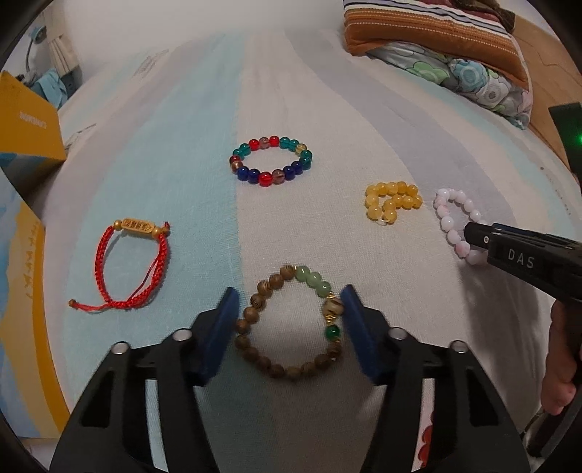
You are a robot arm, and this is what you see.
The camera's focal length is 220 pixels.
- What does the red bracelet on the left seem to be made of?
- It seems to be made of braided red cord with some gold-coloured beads.
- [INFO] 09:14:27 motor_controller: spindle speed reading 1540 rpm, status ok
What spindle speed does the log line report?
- The log line reports a spindle speed of 1540 rpm.
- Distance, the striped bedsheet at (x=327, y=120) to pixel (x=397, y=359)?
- 236 millimetres.
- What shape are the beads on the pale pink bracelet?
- The beads are round.
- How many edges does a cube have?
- A cube has 12 edges.
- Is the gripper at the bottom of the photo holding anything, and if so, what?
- It seems to be holding nothing.
